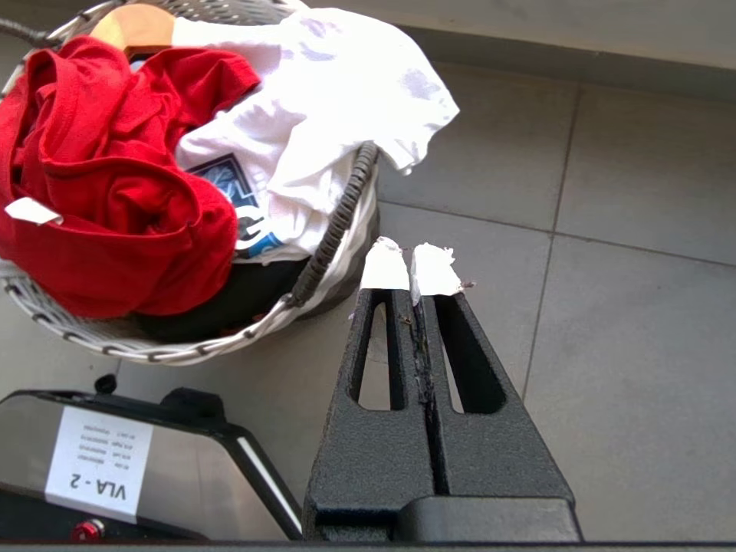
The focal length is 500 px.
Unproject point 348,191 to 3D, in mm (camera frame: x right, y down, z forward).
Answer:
(-13, -58, 344)

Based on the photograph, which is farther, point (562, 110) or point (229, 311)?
point (562, 110)

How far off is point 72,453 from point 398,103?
0.478m

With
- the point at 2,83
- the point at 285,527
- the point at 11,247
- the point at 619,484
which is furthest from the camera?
the point at 2,83

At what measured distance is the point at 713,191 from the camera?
71.8 centimetres

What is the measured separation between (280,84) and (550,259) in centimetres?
48.1

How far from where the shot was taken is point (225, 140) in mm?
432

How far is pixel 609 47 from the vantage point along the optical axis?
2.229ft

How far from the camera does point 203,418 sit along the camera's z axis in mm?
547

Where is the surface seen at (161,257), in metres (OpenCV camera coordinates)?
(-0.161, -0.015, 0.390)

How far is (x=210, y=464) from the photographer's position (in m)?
0.501

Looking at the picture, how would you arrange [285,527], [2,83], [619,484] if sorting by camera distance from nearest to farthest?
[285,527] < [619,484] < [2,83]

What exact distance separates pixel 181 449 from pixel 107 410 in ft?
0.303

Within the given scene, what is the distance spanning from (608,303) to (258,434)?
1.793ft

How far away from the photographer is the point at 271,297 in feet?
1.459

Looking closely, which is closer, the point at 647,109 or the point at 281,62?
the point at 281,62

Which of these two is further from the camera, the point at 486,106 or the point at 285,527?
the point at 486,106

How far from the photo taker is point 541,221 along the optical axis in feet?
2.445

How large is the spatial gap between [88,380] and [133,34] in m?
0.577

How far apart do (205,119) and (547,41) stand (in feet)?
1.642

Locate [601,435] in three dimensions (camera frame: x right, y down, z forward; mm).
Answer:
(327, 223, 700)

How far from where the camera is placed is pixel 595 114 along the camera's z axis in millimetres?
751

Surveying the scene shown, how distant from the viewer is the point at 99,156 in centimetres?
37.4
